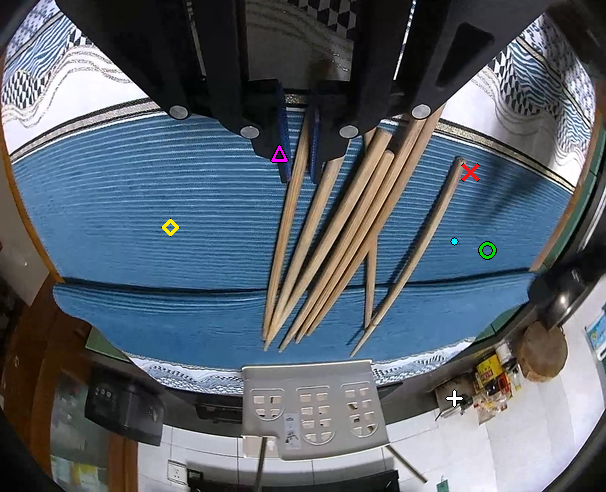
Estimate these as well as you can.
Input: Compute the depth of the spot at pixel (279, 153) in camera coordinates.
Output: 9.3 centimetres
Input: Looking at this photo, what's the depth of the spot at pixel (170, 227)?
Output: 14.4 centimetres
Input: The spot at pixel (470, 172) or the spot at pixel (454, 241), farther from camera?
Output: The spot at pixel (454, 241)
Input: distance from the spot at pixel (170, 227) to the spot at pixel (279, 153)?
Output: 10.1 centimetres
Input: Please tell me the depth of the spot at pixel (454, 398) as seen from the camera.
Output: 68.7 centimetres
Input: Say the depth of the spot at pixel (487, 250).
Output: 19.4 centimetres
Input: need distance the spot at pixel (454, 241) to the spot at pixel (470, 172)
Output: 6.8 centimetres
